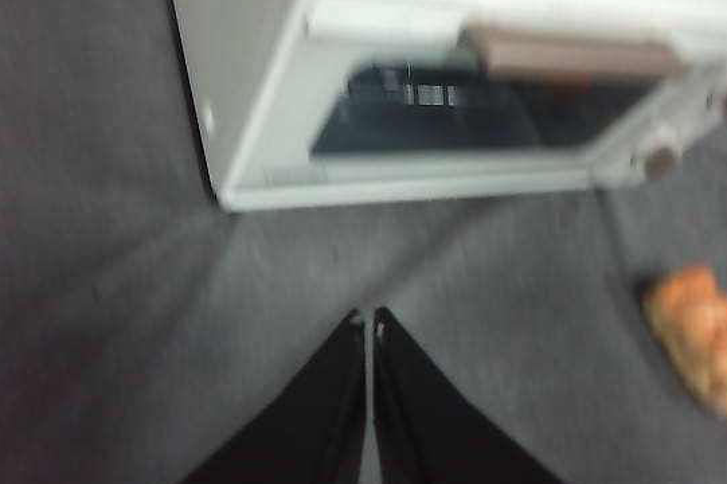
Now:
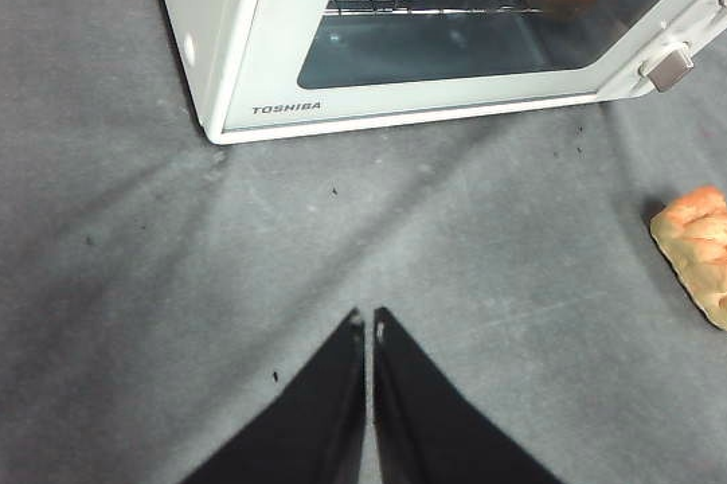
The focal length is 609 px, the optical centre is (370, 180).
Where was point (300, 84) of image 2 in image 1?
[310, 155]
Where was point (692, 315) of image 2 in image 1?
[682, 394]
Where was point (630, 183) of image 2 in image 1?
[623, 263]
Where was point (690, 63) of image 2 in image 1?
[677, 150]
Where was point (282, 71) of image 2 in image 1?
[295, 144]
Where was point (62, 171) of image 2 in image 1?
[76, 225]
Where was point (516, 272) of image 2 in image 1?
[509, 345]
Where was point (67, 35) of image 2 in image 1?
[92, 99]
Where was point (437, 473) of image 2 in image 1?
on the gripper
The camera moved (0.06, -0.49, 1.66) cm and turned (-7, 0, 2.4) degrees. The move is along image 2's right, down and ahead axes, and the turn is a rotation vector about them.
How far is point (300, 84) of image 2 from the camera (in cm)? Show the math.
In image 1: (310, 155)
Lens distortion: small
Without the rotation = (310, 155) rotated by (7, 0, -2.4) degrees = (307, 82)
Shift in x = 307 - 300 = 7 px, too small to triangulate
Depth by eye ≈ 32.7 cm
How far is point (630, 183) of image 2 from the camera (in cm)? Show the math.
In image 1: (623, 263)
Lens distortion: small
Without the rotation = (623, 263) rotated by (7, 0, -2.4) degrees = (623, 178)
Shift in x = 623 - 630 = -7 px, too small to triangulate
Depth by eye ≈ 49.2 cm
